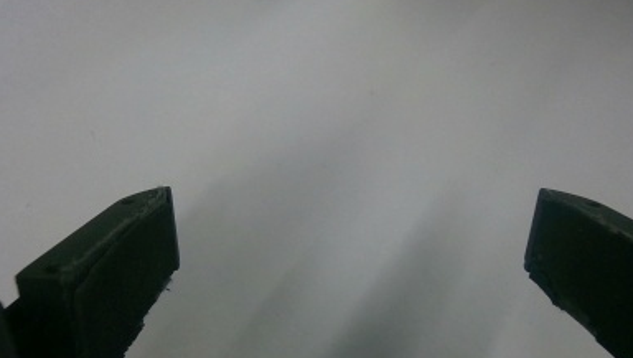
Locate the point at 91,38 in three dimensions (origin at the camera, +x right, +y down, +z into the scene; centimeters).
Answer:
(-13.1, -8.2, 20.8)

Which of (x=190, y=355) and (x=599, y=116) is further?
(x=599, y=116)

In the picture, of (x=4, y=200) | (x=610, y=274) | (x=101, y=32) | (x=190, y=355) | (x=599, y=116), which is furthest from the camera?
(x=101, y=32)

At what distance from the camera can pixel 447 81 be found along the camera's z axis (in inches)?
7.61

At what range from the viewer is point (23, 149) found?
0.170m

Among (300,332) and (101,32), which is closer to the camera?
(300,332)

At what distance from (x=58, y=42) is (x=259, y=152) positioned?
14.4 cm

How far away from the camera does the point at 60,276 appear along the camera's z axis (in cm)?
5.4

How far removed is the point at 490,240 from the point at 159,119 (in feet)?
0.538

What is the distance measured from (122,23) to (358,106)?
152 mm

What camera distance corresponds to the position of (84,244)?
6.3 centimetres

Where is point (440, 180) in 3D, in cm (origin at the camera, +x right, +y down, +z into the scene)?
(5.7, 0.1, 16.3)

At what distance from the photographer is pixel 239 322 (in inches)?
5.22

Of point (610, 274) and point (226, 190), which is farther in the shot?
point (226, 190)

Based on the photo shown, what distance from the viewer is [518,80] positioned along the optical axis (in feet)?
0.636

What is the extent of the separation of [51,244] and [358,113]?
148 mm

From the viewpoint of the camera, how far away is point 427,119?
18.0cm

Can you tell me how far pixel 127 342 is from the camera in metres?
0.069

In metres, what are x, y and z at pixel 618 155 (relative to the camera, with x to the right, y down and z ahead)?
(0.146, -0.011, 0.169)

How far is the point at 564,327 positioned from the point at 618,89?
5.48 inches

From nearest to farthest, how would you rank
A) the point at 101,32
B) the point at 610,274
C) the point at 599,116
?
the point at 610,274, the point at 599,116, the point at 101,32

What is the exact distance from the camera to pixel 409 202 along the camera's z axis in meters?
0.157
